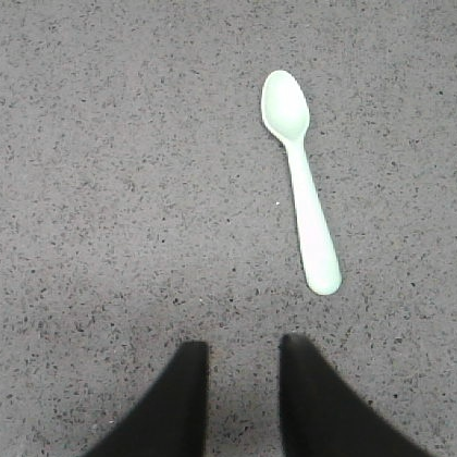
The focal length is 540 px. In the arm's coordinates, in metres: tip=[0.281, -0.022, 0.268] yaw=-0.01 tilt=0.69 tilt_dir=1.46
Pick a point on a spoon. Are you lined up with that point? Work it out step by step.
Spoon: at (283, 103)
Going straight down, the gripper lands at: (205, 393)
Gap right in the picture ~ 0.049 m
Gap up in the picture ~ 0.191 m
Picture right, in the arm's axes = (cos(yaw), sin(yaw)) = (cos(-0.01), sin(-0.01)) = (1.000, -0.010)
Picture up, in the arm's axes = (-sin(yaw), cos(yaw)) = (0.010, 1.000)
Move = gap right * picture right + gap up * picture up = 0.049 * (1.000, -0.010) + 0.191 * (0.010, 1.000) = (0.051, 0.191) m
Target = tip + move = (0.281, -0.022) + (0.051, 0.191) = (0.332, 0.169) m
Length of the move = sqrt(0.051**2 + 0.191**2) = 0.198 m
Lined up (within 0.02 m)? 0.198 >= 0.02, so no
